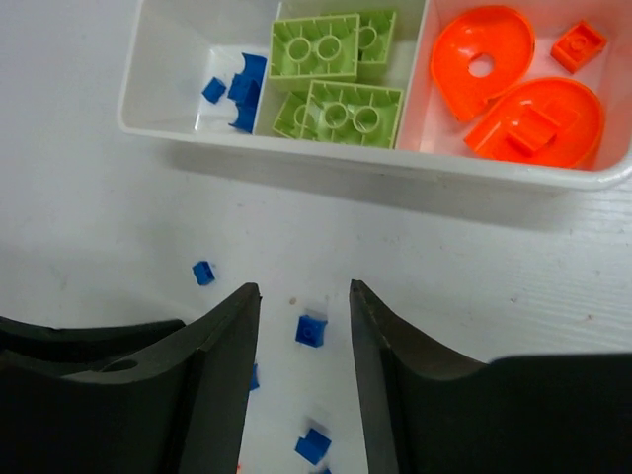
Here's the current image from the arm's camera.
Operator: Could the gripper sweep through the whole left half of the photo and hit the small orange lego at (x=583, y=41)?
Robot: No
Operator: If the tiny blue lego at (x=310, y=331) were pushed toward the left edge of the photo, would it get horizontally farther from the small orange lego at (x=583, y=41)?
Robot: Yes
